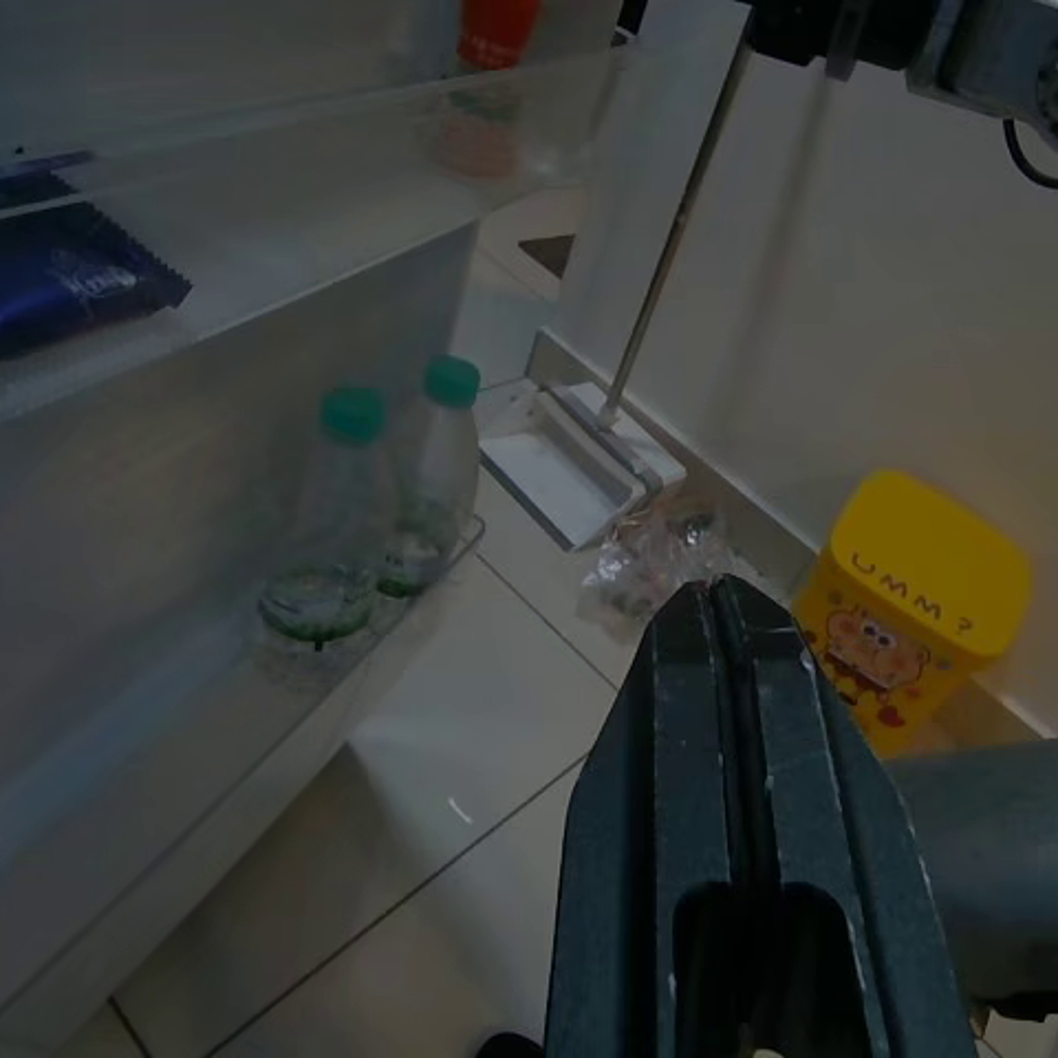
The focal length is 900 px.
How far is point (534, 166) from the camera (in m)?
0.330
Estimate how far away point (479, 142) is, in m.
0.294
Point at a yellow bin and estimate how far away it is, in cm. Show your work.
Location: (911, 600)
Edge pixels: (834, 532), (969, 674)
Apparent size = sqrt((969 - 834)**2 + (674 - 532)**2) = 196 px
True size ~ 18.5 cm
Depth = focal length * true size / apparent size = 900 * 18.5 / 196 = 84.9 cm
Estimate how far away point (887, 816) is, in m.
0.070
